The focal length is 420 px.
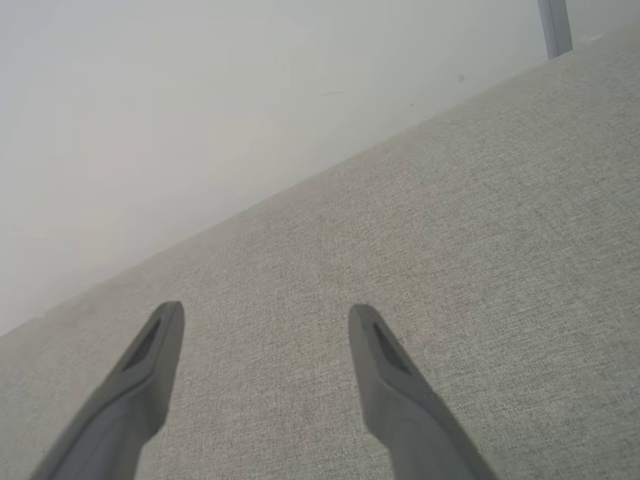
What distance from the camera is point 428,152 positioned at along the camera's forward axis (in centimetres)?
34.7

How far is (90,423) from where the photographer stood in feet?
0.22

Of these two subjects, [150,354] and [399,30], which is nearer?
[150,354]

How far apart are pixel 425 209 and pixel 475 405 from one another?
13.7 cm

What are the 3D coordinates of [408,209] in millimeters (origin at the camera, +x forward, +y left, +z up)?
(295, -59, 20)

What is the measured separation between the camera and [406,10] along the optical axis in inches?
19.92

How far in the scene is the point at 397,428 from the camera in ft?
0.26

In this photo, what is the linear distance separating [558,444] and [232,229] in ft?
1.02

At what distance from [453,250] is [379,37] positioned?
14.44 inches

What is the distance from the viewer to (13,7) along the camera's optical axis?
44.6 centimetres

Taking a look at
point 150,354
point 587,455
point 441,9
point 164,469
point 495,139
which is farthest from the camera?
point 441,9

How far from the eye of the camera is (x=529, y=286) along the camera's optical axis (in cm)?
21.2

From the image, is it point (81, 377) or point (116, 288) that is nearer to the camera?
point (81, 377)

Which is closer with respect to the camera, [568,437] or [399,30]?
[568,437]

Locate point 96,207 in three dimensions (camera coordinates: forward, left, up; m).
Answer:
(0.597, 0.336, 0.049)

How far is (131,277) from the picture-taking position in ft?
1.44

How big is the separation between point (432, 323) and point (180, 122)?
17.72 inches

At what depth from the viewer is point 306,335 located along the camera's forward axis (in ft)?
0.81

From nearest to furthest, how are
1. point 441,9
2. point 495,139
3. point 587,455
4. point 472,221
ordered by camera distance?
1. point 587,455
2. point 472,221
3. point 495,139
4. point 441,9

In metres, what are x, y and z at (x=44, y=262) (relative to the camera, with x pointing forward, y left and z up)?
(0.645, 0.458, -0.038)

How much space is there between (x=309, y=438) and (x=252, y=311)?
4.07 inches

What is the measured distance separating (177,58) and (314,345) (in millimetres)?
423

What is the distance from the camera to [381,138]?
0.59 meters
